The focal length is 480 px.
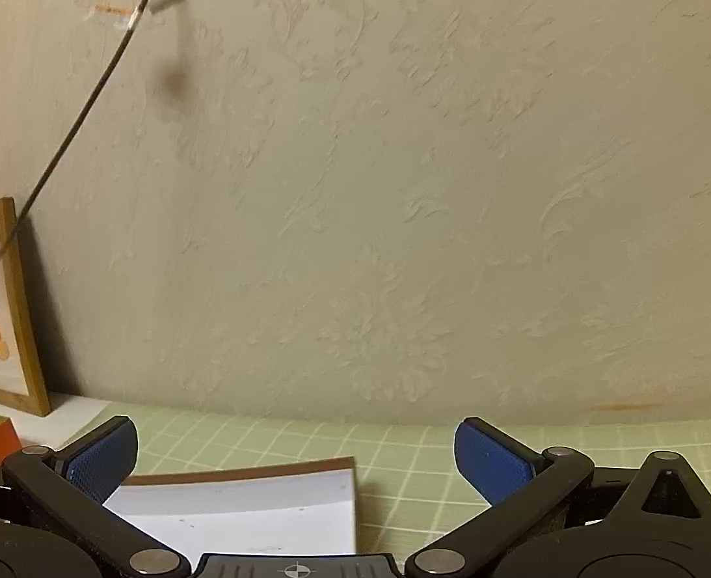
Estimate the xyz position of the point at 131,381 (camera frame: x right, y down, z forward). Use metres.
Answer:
(-0.321, 0.133, 0.643)

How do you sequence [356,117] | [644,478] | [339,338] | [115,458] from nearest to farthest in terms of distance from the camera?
1. [644,478]
2. [115,458]
3. [356,117]
4. [339,338]

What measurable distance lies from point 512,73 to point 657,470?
0.37 m

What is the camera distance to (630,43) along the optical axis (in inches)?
12.62

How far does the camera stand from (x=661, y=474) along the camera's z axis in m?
0.08

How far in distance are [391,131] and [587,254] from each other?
0.20 metres

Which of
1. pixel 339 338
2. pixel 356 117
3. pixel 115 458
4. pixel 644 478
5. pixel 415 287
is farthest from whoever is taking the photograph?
pixel 339 338

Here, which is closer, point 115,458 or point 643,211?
point 115,458

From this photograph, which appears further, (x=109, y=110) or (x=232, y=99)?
(x=109, y=110)

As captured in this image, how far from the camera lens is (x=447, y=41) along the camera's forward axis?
376mm

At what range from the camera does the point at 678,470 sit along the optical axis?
7.6 cm

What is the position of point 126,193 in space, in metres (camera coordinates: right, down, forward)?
(-0.278, -0.120, 0.543)

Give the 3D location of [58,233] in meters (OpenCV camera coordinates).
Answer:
(-0.428, -0.084, 0.610)

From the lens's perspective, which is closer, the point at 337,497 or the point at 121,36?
the point at 337,497

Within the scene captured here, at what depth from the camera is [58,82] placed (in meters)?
0.53

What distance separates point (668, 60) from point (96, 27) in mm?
619

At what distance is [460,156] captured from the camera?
0.41 meters

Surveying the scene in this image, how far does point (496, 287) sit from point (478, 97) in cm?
16.8

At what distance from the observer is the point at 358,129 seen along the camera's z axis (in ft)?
1.41

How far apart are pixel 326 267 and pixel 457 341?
14.8 cm

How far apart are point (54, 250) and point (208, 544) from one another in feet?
1.68

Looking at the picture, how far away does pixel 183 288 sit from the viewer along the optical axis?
557 millimetres

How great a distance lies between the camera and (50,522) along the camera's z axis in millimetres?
61
